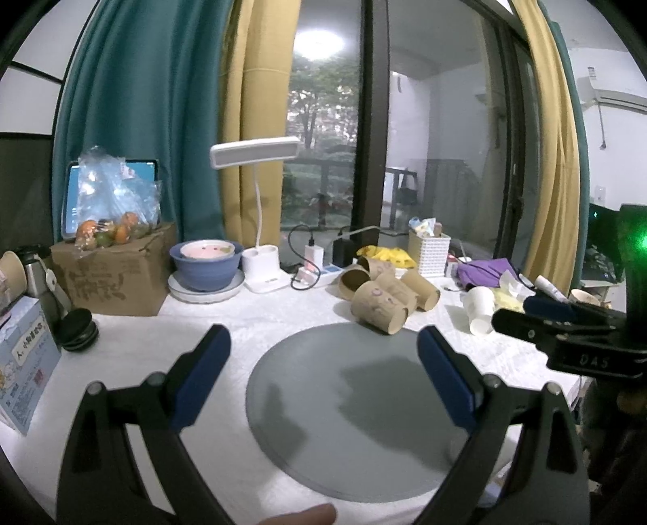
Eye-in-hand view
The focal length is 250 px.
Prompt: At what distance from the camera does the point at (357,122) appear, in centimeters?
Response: about 67.9 centimeters

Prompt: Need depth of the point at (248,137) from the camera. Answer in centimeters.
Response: about 46.3 centimeters

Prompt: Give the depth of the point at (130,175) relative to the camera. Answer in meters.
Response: about 0.380 meters

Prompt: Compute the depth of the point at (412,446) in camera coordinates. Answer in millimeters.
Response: about 192 millimeters

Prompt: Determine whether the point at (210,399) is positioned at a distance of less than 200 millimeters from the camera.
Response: nope

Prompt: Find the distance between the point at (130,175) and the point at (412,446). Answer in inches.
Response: about 25.5 inches

